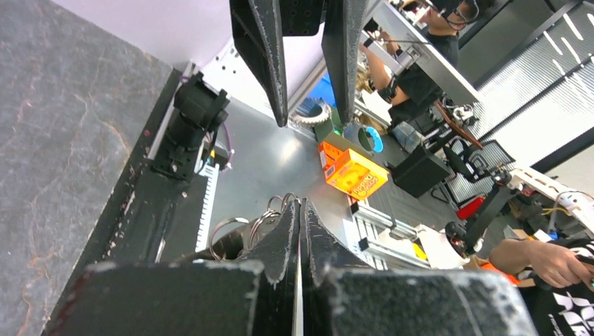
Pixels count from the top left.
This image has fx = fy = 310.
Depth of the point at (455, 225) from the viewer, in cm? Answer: 85.1 cm
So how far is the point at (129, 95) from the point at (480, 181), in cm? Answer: 389.1 cm
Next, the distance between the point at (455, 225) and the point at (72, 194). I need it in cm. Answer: 87.2 cm
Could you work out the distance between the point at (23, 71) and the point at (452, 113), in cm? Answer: 319.0 cm
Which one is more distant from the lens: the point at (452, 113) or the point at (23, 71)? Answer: The point at (452, 113)
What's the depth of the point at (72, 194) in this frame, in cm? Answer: 42.6 cm
